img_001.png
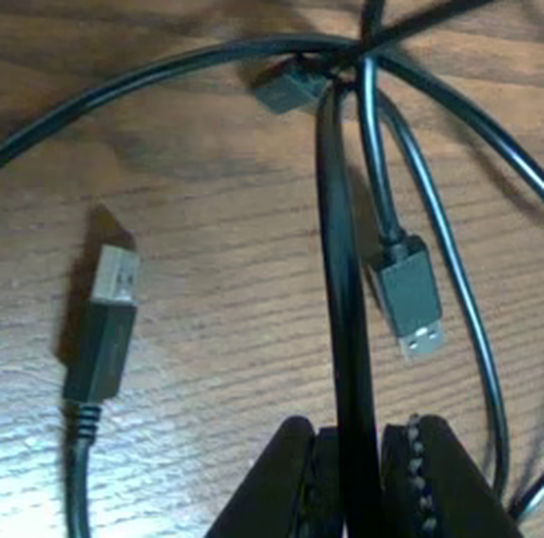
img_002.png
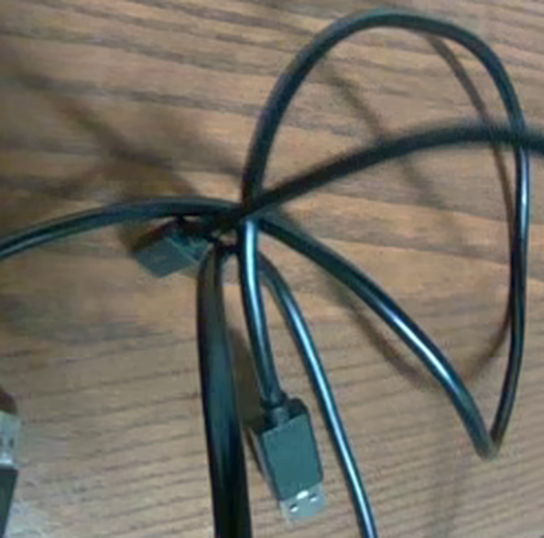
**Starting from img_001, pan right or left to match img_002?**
Right

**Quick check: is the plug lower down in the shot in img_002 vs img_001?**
Yes

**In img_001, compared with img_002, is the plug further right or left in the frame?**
Right

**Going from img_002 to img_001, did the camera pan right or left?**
Left

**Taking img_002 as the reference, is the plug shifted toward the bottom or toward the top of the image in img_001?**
Toward the top

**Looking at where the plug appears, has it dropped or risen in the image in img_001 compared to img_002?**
Risen

